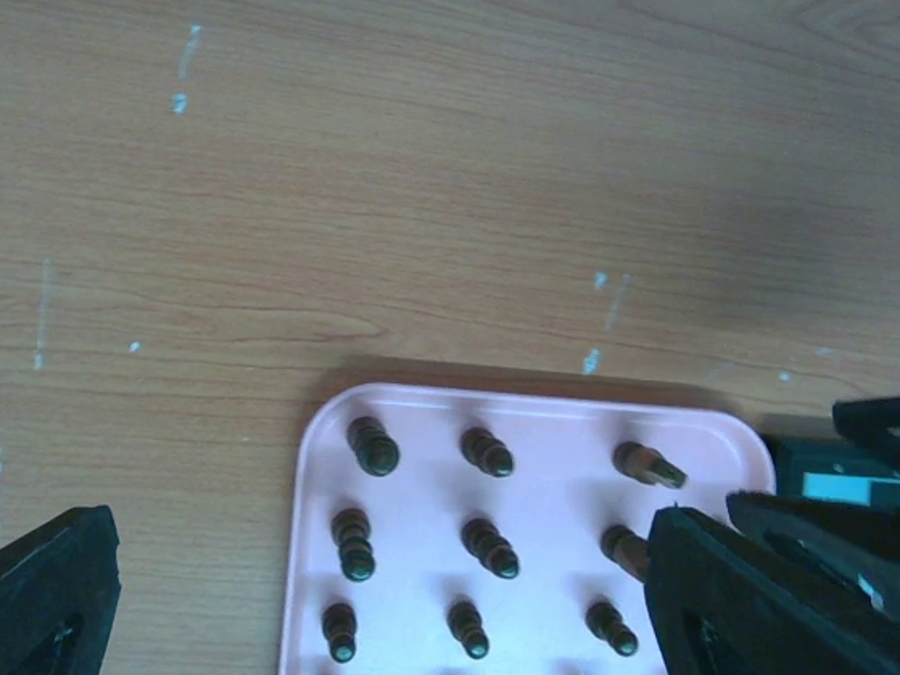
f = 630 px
1. How much more must the gripper move forward for its fingers to be level with the pawn at (x=478, y=534)? (Unit: cm) Round it. Digits only.
14
2. hmm, the pink tray at (x=565, y=493)... left of my hand or right?
right
3. what sideways move puts the gripper in line with the pawn at (x=478, y=534)? (Unit: cm) Round it. Digits only. Positive means left.
-4
4. What's the depth of the pink tray at (x=565, y=493) in this frame? (Unit: cm) Round it. Digits only.
29
